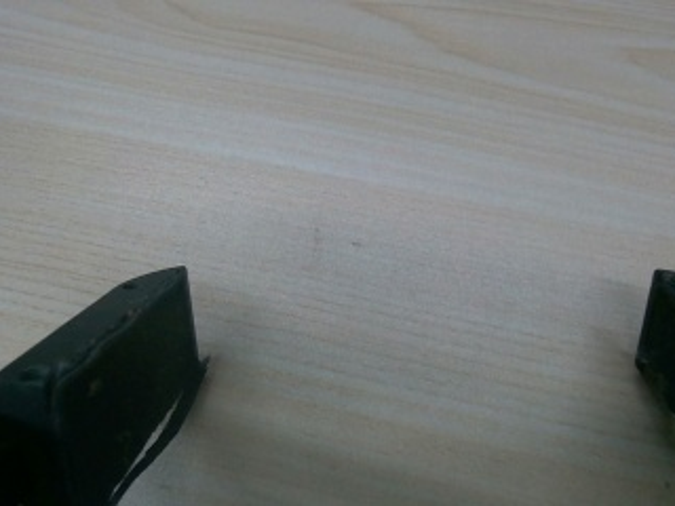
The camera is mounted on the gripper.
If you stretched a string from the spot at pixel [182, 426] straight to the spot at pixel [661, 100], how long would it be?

153 mm

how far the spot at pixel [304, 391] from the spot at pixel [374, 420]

16 mm

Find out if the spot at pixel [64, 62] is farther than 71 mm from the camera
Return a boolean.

True

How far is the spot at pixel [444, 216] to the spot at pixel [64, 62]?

126 mm

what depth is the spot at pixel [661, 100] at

126 mm

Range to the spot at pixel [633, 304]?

100 mm

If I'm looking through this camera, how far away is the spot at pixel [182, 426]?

96 mm

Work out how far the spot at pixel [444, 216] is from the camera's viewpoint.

114 mm

